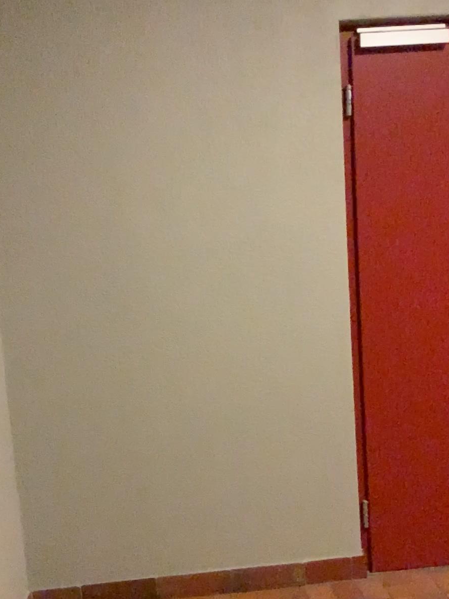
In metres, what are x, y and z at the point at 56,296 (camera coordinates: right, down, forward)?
(-0.64, -0.01, 3.04)

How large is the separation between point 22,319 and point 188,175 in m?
0.83

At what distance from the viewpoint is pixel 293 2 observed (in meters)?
3.05

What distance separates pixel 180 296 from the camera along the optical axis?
308 centimetres

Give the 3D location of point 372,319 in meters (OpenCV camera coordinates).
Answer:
(0.59, 0.08, 3.20)

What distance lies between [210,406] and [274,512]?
20.1 inches

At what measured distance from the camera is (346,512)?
3.22 m

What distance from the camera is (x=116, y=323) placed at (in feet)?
10.1

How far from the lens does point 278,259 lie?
3108 mm

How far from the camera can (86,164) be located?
9.86ft

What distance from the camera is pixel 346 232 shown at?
3143mm

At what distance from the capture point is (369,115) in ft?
10.3

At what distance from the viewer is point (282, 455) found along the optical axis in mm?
3167

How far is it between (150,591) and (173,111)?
1871 mm

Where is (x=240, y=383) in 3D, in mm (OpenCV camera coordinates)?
(64, 331, 3132)

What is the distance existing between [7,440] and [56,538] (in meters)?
0.45

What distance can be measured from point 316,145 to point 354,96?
242mm
